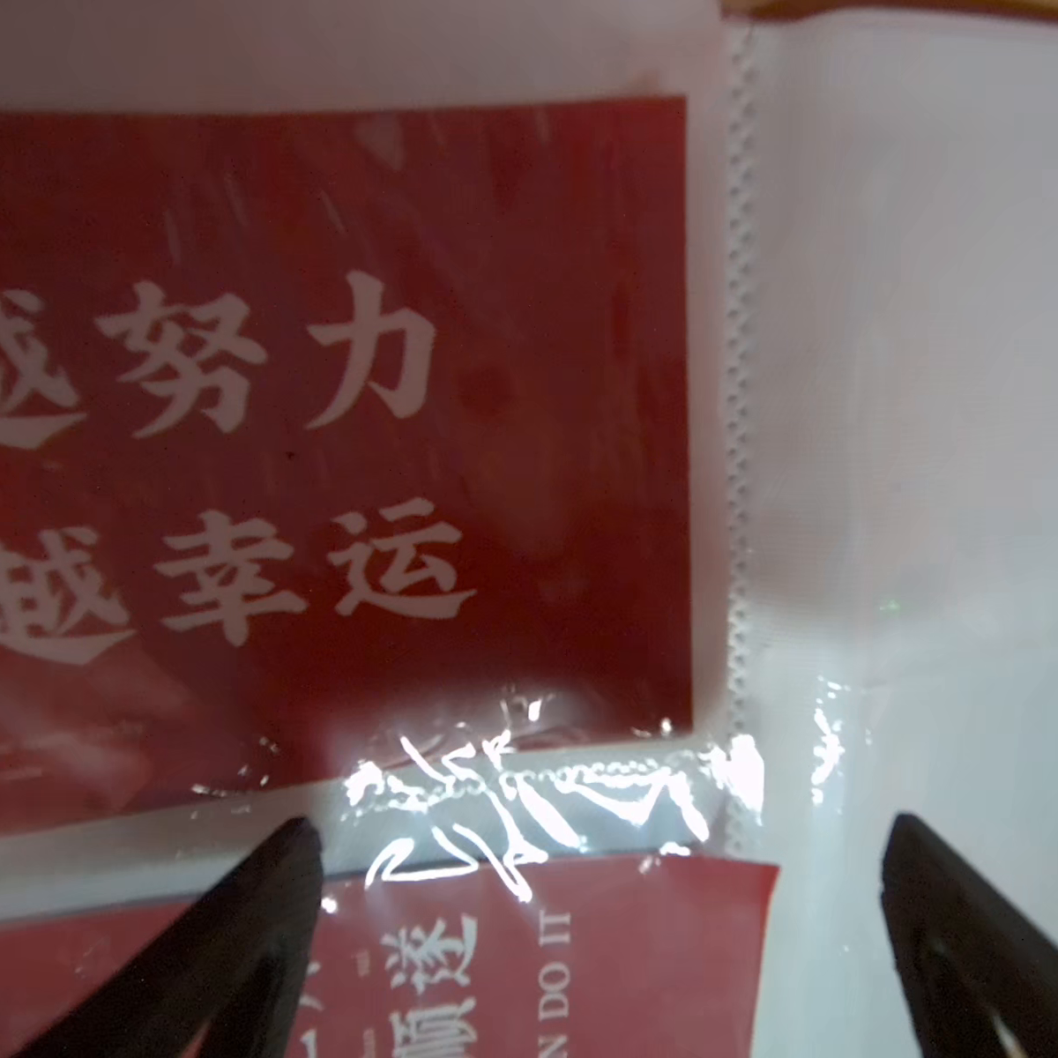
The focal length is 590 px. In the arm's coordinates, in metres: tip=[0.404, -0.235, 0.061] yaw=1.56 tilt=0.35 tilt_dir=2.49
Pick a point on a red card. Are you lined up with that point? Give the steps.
Red card: at (622, 964)
Where the gripper would land: (560, 739)
Gap right in the image ≈ 0.015 m
Gap up in the image ≈ -0.060 m
Image right, in the arm's axes = (cos(yaw), sin(yaw)) = (cos(1.56), sin(1.56)) = (0.011, 1.000)
Image up, in the arm's axes = (-sin(yaw), cos(yaw)) = (-1.000, 0.011)
Move = gap right · image right + gap up · image up = 0.015 · (0.011, 1.000) + (-0.060) · (-1.000, 0.011) = (0.060, 0.014) m
New position = tip + move = (0.404, -0.235) + (0.060, 0.014) = (0.464, -0.221) m
Length of the move = √(0.060² + 0.014²) = 0.062 m
Lined up (within 0.02 m)? 0.062 ≥ 0.02, so no
